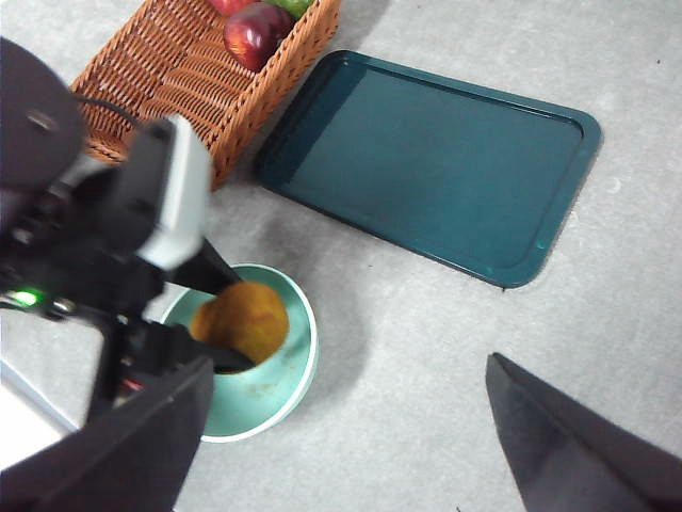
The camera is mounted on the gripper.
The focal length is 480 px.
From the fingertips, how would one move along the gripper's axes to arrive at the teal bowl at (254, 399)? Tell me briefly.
I'd say 69 millimeters left, 151 millimeters down and 182 millimeters forward.
